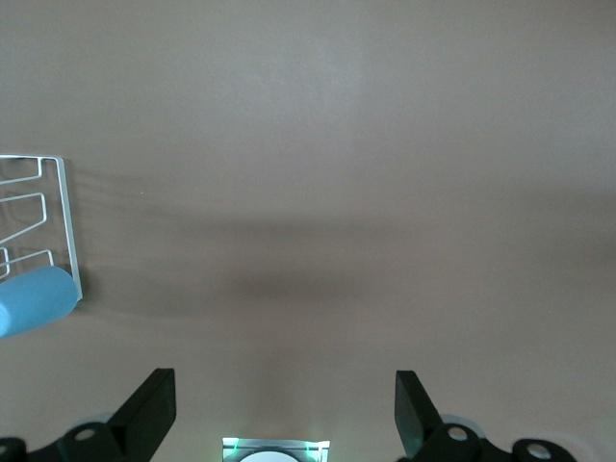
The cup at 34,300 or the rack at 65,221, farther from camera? rack
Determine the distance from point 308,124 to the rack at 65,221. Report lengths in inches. 15.6
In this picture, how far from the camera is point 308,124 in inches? 21.4
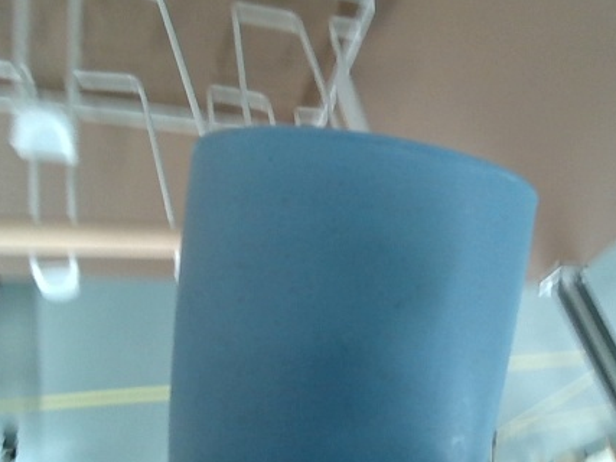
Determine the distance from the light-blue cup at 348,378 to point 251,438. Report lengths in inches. 0.8
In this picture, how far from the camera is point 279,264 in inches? 3.4
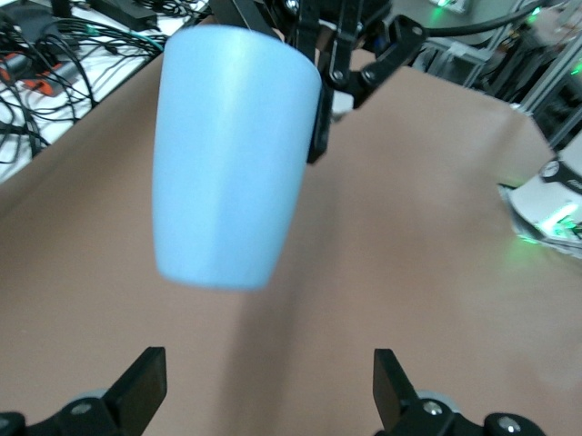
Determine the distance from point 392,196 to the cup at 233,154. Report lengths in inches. 26.4
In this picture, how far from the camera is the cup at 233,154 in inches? 5.4
